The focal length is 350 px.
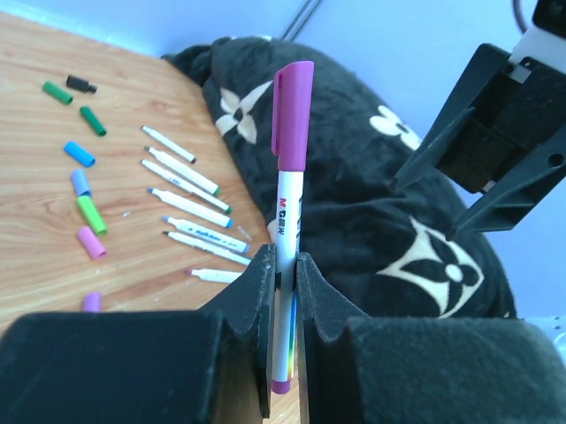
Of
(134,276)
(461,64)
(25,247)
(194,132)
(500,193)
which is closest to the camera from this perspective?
(500,193)

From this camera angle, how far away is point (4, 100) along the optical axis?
1.177 ft

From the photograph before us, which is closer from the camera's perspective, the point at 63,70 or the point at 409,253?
the point at 409,253

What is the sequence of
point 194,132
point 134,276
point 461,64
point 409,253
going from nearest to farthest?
1. point 134,276
2. point 409,253
3. point 194,132
4. point 461,64

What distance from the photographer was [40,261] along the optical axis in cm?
27.4

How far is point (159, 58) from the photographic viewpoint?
2.168 ft

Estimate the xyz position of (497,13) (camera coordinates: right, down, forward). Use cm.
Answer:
(39.6, -38.2, 64.7)

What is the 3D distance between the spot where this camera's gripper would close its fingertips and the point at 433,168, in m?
0.189

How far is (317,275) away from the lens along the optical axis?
0.112 metres

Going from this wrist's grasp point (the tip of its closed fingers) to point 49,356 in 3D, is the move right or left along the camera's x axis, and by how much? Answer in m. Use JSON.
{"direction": "left", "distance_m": 0.021}

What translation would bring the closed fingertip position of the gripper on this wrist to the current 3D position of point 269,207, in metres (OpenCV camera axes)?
(-0.028, -0.030, 0.367)

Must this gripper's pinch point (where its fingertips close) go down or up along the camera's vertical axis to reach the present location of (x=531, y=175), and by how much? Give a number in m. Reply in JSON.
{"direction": "up", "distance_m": 0.044}

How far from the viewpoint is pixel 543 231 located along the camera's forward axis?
2.131 feet

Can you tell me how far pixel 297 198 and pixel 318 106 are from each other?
1.355ft

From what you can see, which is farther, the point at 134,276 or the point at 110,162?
the point at 110,162

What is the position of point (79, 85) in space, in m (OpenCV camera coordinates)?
(-0.269, -0.167, 0.438)

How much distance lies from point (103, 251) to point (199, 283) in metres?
0.100

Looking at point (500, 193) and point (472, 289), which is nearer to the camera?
point (500, 193)

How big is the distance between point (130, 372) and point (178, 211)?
0.402 meters

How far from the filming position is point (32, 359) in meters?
0.031

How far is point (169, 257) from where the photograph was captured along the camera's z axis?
0.361m

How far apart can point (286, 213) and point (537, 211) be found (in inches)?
27.58

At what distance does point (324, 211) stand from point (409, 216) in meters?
0.104

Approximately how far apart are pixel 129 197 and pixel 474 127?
343 millimetres

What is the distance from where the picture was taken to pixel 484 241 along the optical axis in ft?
1.547

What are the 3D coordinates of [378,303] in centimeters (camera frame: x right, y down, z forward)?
(9.4, 9.3, 36.2)

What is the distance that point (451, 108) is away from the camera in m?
0.248
